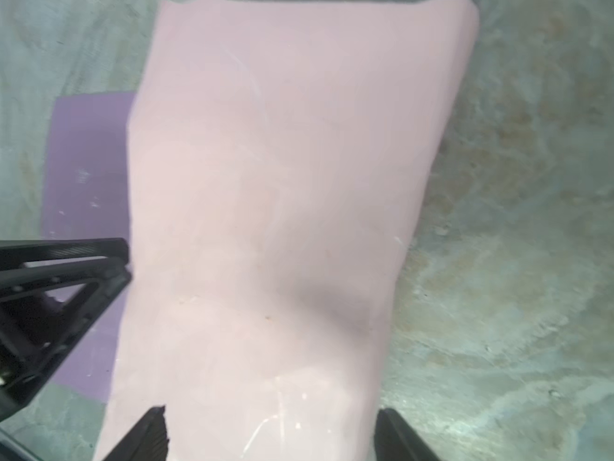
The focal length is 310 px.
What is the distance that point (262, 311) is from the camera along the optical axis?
0.138m

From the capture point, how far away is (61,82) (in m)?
0.297

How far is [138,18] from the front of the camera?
0.261 metres

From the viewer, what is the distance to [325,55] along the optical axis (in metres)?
0.137

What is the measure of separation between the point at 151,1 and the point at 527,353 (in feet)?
1.148

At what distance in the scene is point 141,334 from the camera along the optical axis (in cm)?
16.2

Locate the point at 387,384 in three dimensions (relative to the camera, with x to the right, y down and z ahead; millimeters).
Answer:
(48, 89, 196)

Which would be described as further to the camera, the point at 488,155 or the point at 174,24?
the point at 488,155

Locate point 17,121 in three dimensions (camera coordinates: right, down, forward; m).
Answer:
(-0.326, -0.116, 0.324)

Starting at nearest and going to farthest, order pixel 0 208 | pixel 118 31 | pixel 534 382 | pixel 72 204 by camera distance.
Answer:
1. pixel 534 382
2. pixel 118 31
3. pixel 72 204
4. pixel 0 208

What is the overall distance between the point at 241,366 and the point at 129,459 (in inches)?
3.19

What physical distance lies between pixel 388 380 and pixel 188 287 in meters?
0.132

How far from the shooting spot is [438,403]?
187 millimetres

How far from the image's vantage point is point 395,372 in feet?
0.638

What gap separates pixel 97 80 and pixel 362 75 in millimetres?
273

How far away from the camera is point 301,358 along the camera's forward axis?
13.1 cm

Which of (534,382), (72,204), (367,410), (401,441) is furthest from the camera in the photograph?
(72,204)

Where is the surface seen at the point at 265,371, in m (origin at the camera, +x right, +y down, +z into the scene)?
(-0.020, 0.059, 0.137)

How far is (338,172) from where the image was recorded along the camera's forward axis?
128mm

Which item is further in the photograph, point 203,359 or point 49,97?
point 49,97

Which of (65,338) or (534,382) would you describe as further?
(534,382)

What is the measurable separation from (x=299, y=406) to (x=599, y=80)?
0.642 feet

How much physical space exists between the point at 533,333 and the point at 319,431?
0.123 meters
